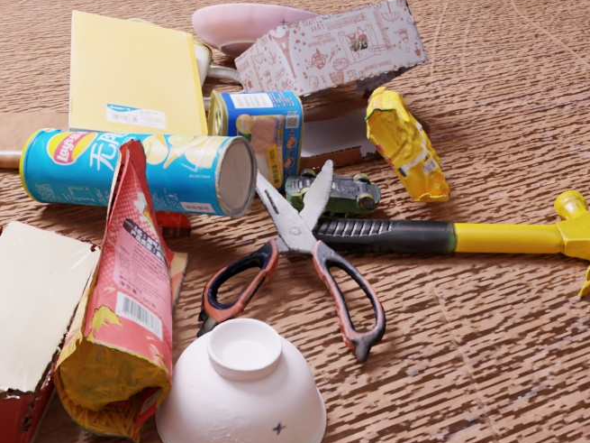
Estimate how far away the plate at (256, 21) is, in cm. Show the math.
Opposite edges: (192, 15), (317, 15)
True span parallel to the image plane ≈ 15.7 cm
Span in the image = 317 − 192 = 125 px
Focal length ≈ 830 px
Distance = focal length × true span ÷ span in the image = 830 × 15.7 ÷ 125 = 104.2 cm
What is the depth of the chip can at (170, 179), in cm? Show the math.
Opposite edges: (18, 167), (256, 179)
True span parallel to the image plane ≈ 21.2 cm
Span in the image = √((256 − 18)² + (179 − 167)²) = 238 px
Distance = focal length × true span ÷ span in the image = 830 × 21.2 ÷ 238 = 73.9 cm
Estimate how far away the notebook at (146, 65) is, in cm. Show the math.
Opposite edges: (69, 73), (199, 74)
True span parallel to the image plane ≈ 14.0 cm
Span in the image = √((199 − 69)² + (74 − 73)²) = 130 px
Distance = focal length × true span ÷ span in the image = 830 × 14.0 ÷ 130 = 89.4 cm
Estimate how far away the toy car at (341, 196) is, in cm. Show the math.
Opposite edges: (284, 189), (380, 197)
True span parallel to the image plane ≈ 9.2 cm
Span in the image = √((380 − 284)² + (197 − 189)²) = 96 px
Distance = focal length × true span ÷ span in the image = 830 × 9.2 ÷ 96 = 79.5 cm
